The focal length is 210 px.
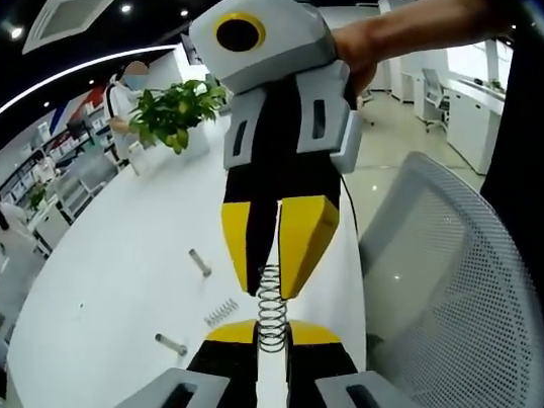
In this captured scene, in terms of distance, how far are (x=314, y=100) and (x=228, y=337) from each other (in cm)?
12.3

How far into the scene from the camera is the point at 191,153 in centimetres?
76.3

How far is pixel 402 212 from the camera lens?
0.803ft

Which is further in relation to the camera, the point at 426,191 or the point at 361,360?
the point at 426,191

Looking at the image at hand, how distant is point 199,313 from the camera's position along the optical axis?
276mm

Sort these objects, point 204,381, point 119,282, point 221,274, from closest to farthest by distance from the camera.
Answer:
point 204,381 → point 221,274 → point 119,282

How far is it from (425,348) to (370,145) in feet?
8.24

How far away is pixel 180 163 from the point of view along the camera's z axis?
0.80 metres

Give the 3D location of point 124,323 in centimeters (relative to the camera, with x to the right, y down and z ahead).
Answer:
(-26.8, 20.6, 27.2)

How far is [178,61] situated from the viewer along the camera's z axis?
4.58m

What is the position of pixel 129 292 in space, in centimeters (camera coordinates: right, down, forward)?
(-28.4, 16.7, 33.0)

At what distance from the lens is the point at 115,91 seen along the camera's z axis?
41.26 inches

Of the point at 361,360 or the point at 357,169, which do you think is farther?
the point at 357,169

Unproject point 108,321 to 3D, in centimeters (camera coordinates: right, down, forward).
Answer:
(-32.1, 21.7, 27.7)

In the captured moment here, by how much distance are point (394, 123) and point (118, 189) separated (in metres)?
3.48

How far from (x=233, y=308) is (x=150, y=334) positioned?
0.15m

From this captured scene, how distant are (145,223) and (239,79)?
524mm

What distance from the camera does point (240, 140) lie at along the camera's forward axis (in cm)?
12.8

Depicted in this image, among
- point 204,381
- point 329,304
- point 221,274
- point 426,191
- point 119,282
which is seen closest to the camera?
point 204,381

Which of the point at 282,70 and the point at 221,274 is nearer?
the point at 282,70

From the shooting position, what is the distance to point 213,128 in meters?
1.12

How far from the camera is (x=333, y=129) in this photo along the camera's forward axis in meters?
0.09

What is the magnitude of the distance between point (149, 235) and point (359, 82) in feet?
1.70
